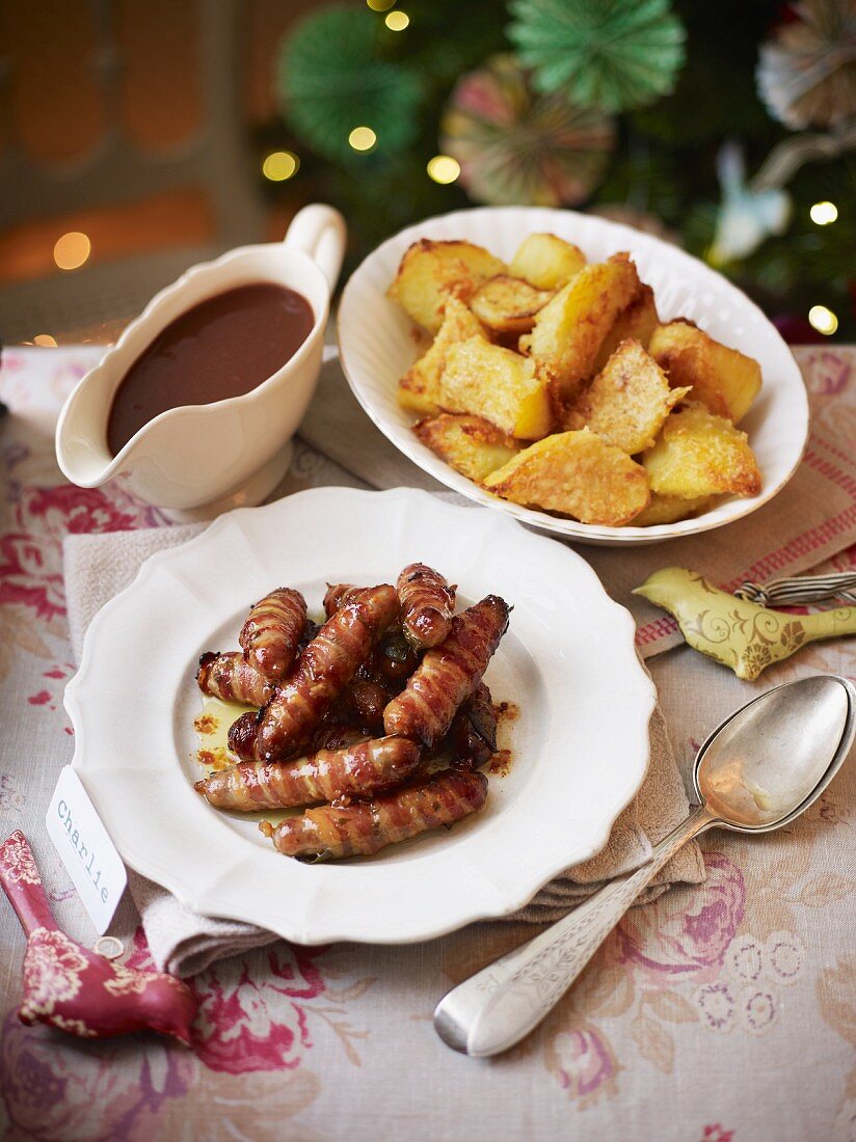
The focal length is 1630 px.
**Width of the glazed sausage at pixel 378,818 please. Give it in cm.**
2.0 cm

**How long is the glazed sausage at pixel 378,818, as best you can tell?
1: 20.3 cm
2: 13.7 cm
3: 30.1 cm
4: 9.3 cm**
4

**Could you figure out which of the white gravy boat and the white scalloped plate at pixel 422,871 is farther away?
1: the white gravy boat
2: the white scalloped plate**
1

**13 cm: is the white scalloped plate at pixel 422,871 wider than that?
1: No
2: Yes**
2

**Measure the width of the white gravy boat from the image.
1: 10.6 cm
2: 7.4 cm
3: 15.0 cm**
1

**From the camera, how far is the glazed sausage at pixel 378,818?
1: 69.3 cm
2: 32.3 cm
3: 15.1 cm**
1

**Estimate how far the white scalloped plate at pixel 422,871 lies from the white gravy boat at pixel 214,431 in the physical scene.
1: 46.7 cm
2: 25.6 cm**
2

